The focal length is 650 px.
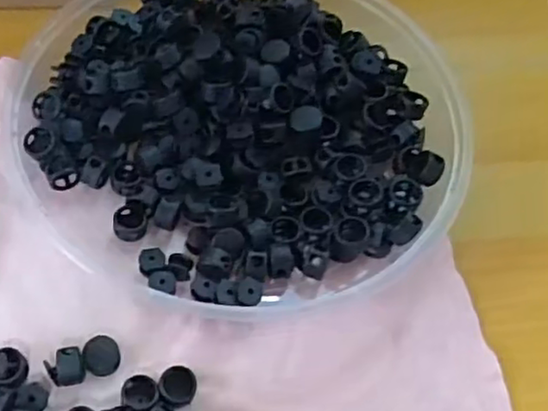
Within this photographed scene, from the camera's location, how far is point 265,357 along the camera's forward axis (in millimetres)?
309

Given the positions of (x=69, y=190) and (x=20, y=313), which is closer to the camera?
(x=20, y=313)

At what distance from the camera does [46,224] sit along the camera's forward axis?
0.324 m

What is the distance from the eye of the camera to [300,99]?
356mm

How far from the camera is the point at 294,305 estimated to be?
323 millimetres

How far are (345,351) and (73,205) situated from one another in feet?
0.513

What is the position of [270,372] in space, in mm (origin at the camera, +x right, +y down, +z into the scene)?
(-2, 78, 306)

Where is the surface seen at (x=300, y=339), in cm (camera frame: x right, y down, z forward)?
(1.2, 6.4, 31.6)

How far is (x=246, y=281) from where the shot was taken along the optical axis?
0.311m

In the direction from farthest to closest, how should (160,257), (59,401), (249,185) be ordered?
(249,185) → (160,257) → (59,401)

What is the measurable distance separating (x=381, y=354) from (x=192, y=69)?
0.177m

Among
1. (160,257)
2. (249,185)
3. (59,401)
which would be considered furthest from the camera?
(249,185)

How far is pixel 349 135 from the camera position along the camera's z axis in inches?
14.39

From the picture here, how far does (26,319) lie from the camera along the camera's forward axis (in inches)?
11.86

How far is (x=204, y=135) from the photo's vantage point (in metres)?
0.347

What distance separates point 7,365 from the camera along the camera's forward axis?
10.96 inches

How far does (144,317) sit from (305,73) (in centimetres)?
16.2

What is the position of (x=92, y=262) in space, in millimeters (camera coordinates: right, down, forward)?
(-91, 29, 320)

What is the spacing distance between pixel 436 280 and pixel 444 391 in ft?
0.182

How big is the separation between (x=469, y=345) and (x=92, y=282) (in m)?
0.184

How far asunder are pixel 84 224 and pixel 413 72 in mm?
202

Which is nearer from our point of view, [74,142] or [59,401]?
[59,401]

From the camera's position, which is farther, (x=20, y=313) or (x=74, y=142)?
(x=74, y=142)
